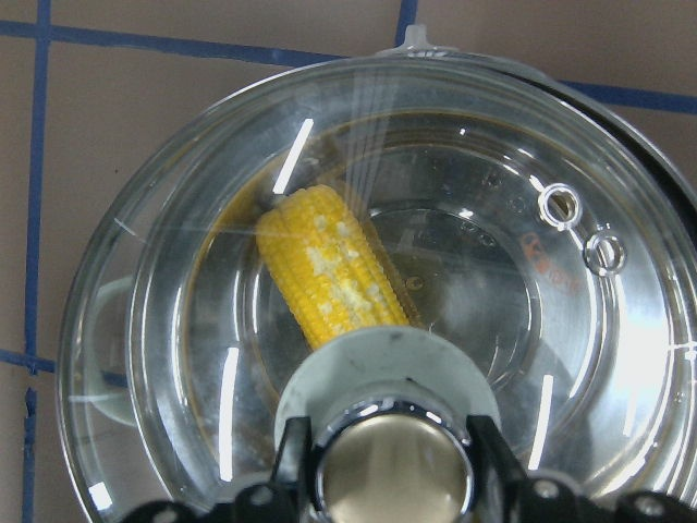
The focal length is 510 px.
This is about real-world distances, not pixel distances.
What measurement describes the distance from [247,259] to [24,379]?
25.3 centimetres

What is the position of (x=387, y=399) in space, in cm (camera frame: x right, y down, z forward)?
(1.0, 3.8, 13.9)

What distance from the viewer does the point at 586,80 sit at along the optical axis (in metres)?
0.294

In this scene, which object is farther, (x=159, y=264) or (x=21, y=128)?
(x=21, y=128)

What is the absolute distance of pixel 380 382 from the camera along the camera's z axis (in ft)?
0.496

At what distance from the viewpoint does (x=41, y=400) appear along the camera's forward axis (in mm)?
384

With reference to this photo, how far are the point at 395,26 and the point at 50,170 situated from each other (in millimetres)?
255

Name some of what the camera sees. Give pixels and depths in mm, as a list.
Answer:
- gold knob (395, 463): 133 mm

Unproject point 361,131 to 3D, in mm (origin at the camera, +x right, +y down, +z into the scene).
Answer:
(5, -58, 227)

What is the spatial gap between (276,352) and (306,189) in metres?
0.089

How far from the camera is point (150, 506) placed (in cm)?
10.4

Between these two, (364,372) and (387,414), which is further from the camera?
(364,372)

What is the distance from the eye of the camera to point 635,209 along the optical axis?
19.9 cm

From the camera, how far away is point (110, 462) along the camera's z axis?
20.5 cm

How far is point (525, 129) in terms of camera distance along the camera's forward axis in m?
0.207

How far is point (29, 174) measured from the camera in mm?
358

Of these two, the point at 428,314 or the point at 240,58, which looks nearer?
the point at 428,314

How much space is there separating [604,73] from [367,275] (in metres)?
0.187
